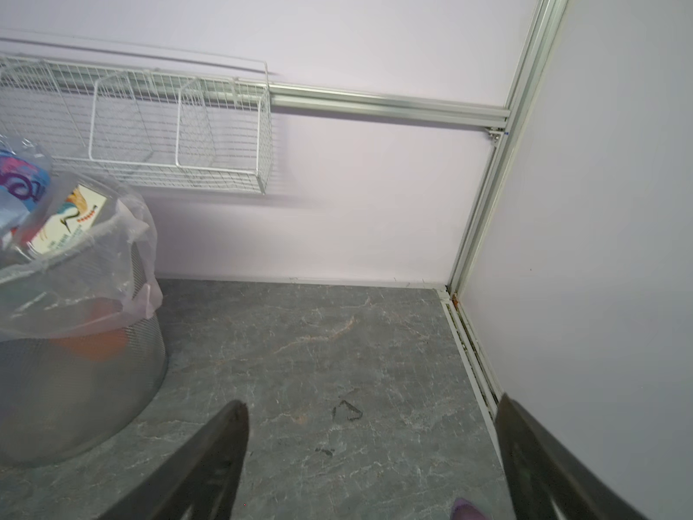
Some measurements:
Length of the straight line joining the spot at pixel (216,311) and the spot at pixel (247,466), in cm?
30.6 cm.
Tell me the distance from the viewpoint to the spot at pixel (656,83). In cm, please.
29.3 cm.
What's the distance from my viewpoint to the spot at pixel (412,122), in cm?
53.1 cm.
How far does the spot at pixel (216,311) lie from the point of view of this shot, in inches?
25.3 in.
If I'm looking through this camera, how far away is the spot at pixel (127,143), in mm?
548 mm.
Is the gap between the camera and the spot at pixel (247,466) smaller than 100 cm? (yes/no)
Yes.
